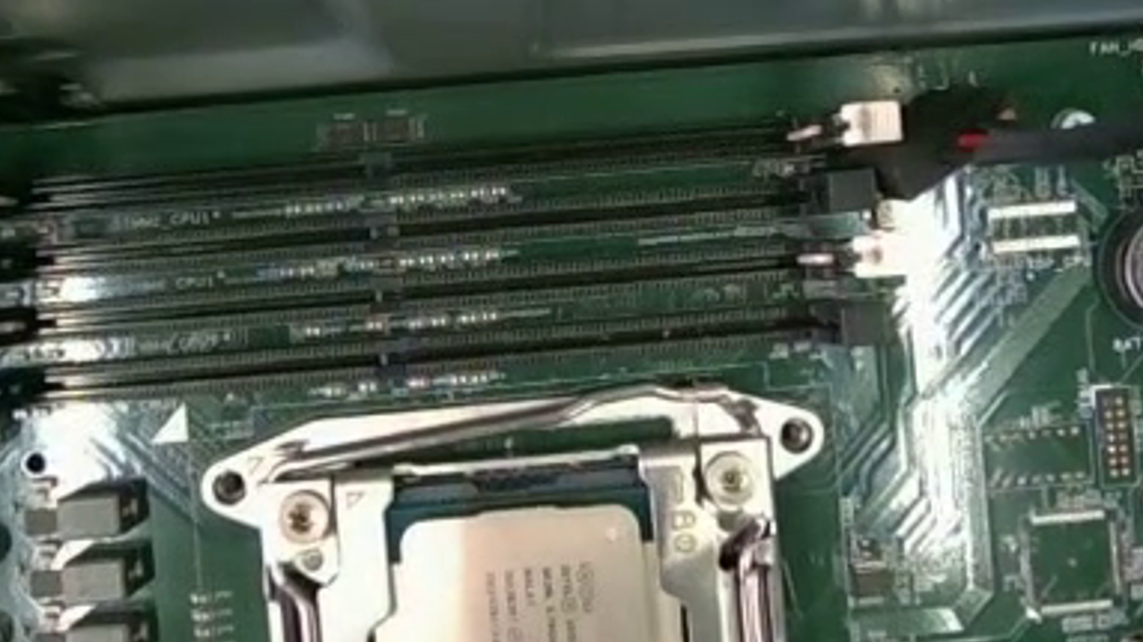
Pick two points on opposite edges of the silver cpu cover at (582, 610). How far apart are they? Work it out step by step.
True size ≈ 8.2 cm
Opposite edges: (274, 638), (779, 593)
Apparent size = √((779 − 274)² + (638 − 593)²) = 507 px
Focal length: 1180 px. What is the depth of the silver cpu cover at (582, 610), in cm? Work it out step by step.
Depth = focal length × true size ÷ apparent size = 1180 × 8.2 ÷ 507 = 19.1 cm
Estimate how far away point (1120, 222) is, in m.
0.200
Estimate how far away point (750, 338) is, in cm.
19.6
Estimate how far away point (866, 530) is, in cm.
19.8
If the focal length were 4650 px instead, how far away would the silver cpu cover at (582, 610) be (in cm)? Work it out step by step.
Depth = focal length × true size ÷ apparent size = 4650 × 8.2 ÷ 507 = 75.2 cm
